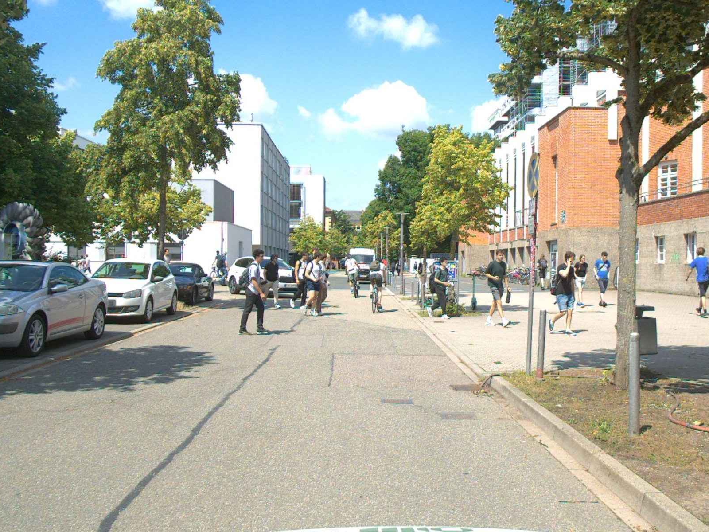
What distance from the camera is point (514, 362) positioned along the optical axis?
11566 mm

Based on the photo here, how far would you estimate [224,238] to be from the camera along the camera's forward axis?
60.8 m

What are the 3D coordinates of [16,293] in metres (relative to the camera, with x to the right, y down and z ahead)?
(-5.25, 0.40, 11.30)

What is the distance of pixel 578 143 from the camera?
3646 centimetres

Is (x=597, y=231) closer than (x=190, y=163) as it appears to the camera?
No

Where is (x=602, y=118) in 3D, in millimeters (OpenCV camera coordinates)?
(12799, -7241, 36486)

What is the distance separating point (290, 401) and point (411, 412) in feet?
4.84

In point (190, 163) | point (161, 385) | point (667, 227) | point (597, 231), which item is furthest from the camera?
point (597, 231)

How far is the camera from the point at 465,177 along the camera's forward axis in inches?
878

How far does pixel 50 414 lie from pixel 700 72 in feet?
26.7

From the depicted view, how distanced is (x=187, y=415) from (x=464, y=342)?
829cm

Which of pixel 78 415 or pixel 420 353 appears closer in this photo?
pixel 78 415

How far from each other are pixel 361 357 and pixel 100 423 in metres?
5.93

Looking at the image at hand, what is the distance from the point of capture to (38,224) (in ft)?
82.5

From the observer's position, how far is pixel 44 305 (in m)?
11.2

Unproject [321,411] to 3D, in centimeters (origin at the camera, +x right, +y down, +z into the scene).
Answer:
(-35, 149, 772)

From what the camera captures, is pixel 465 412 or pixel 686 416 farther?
pixel 465 412

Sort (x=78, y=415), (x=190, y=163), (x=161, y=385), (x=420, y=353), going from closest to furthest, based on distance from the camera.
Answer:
(x=78, y=415) < (x=161, y=385) < (x=420, y=353) < (x=190, y=163)

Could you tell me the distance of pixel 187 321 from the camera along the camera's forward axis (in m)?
18.4

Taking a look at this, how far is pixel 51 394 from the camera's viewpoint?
27.8ft

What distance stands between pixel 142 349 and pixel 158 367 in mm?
2372

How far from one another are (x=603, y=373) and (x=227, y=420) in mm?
5647

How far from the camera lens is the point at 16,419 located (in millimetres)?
7190
